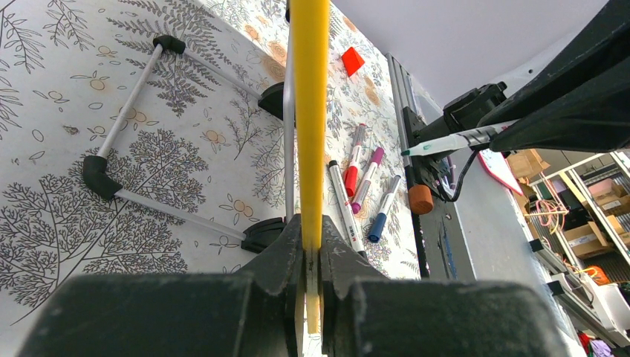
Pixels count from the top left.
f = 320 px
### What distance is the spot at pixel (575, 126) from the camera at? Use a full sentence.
The spot at pixel (575, 126) is at a depth of 191 mm.

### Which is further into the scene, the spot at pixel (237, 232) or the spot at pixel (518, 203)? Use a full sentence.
Between the spot at pixel (237, 232) and the spot at pixel (518, 203), the one lying at greater depth is the spot at pixel (518, 203).

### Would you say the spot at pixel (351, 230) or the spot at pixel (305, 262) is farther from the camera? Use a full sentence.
For the spot at pixel (351, 230) versus the spot at pixel (305, 262), the deeper object is the spot at pixel (351, 230).

